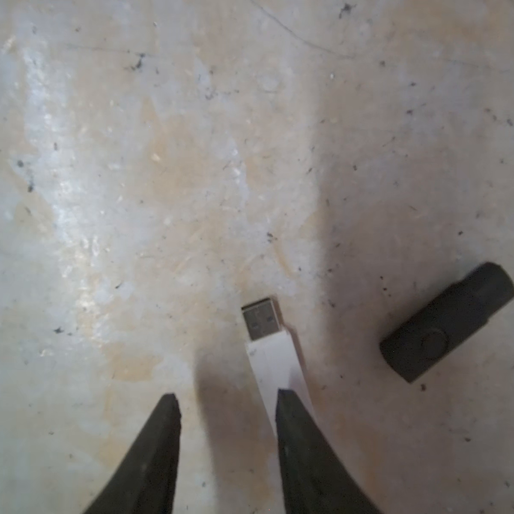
> Which of the two gets the larger horizontal pixel coordinate, the white usb drive seen at x=273, y=360 or the black drive seen at x=447, y=320?
the black drive
> Which side of the image, left or right, is farther from the black drive seen at x=447, y=320?
left
